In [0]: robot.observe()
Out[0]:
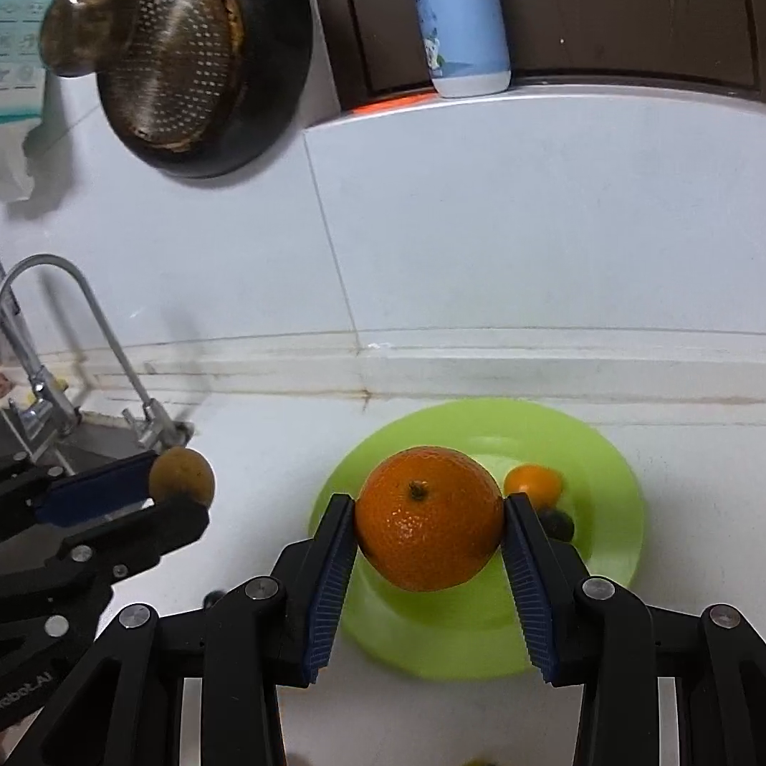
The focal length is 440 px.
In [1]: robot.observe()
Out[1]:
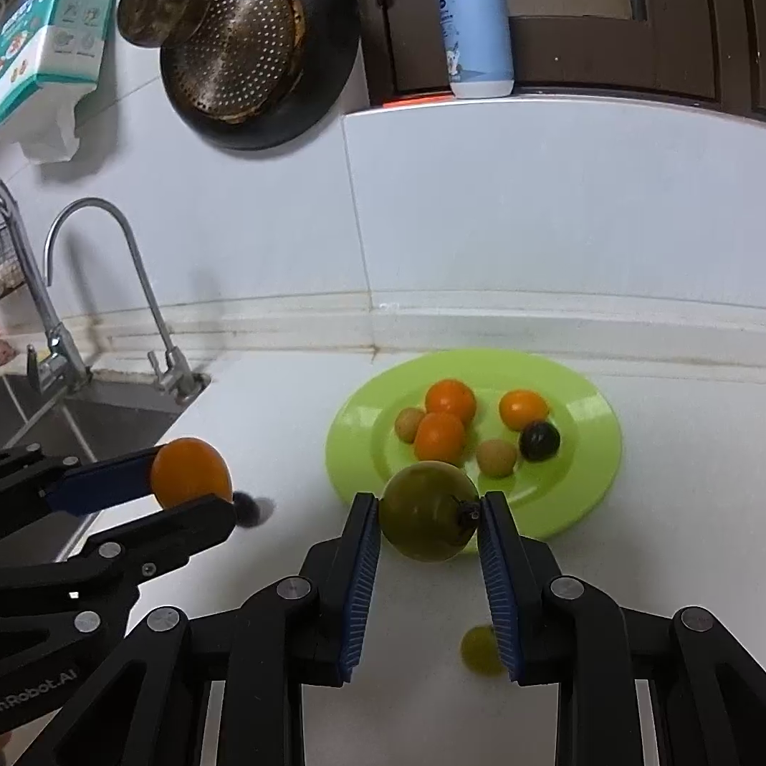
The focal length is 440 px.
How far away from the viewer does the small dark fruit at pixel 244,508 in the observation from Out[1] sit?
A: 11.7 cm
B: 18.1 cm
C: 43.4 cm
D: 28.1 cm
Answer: D
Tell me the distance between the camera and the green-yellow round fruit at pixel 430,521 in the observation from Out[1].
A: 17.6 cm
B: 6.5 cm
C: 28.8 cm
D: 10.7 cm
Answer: D
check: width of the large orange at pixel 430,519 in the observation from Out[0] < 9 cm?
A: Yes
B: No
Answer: A
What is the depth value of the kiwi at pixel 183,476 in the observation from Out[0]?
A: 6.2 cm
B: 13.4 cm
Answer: B
